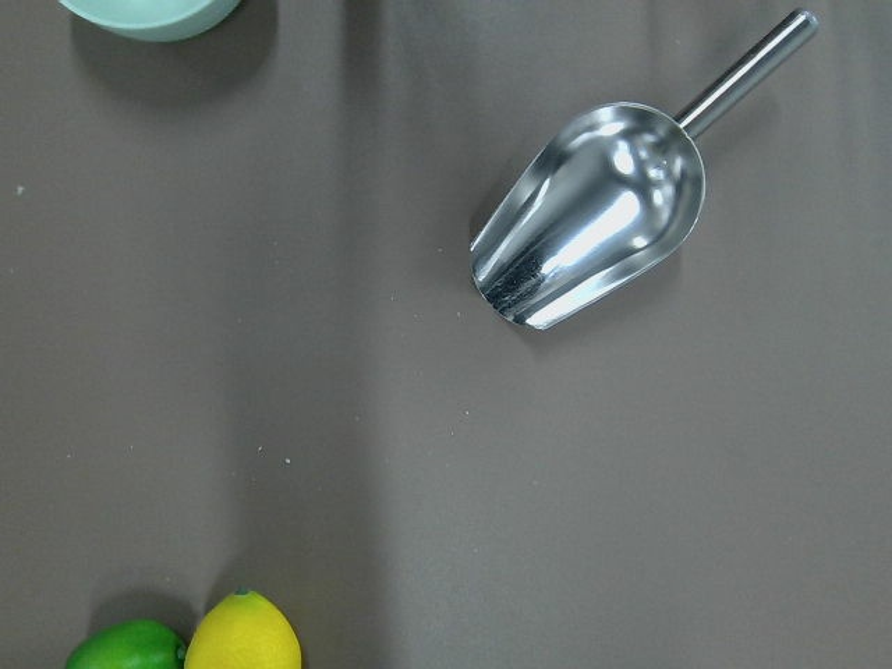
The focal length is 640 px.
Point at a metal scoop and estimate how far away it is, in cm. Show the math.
Pixel: (605, 202)
Opposite edges: (600, 107), (700, 207)
Span in pixels = √((700 − 600)² + (207 − 107)²) = 141 px
Actual span ≈ 8.1 cm
Depth = focal length × actual span / span in pixels = 640 × 8.1 / 141 = 36.8 cm
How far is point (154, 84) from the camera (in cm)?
41.6
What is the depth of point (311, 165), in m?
0.41
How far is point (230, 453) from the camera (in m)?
0.41
